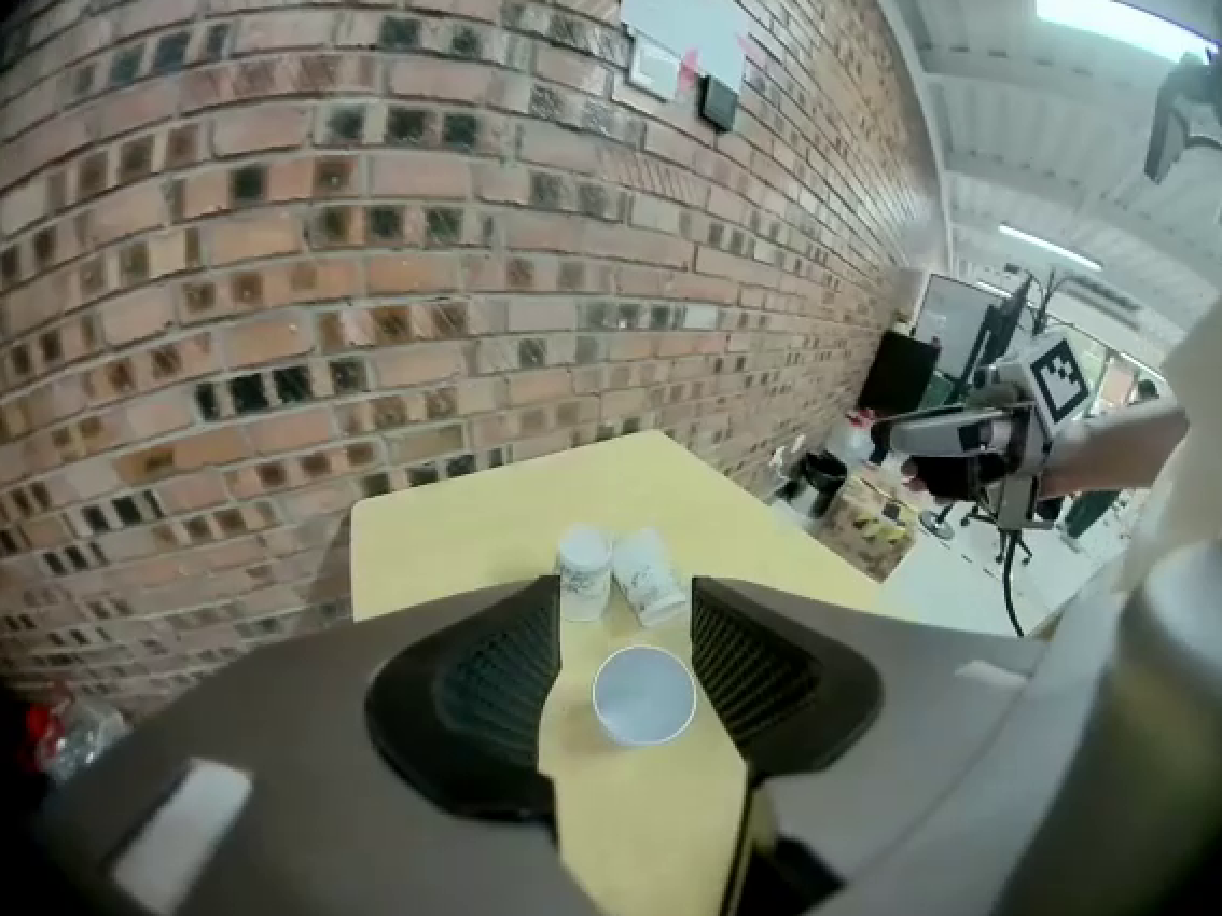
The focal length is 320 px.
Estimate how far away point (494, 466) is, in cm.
53.9
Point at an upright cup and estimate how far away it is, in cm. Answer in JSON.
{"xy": [587, 572], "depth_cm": 29.5}
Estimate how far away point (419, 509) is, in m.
0.42
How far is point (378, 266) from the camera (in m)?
0.31
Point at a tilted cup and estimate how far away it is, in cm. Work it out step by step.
Pixel: (643, 580)
Endpoints: (618, 588), (673, 567)
Apparent size = sqrt((673 - 618)^2 + (588 - 567)^2) = 59 px
True size: about 6.2 cm
Distance = focal length * true size / apparent size = 320 * 6.2 / 59 = 33.6 cm
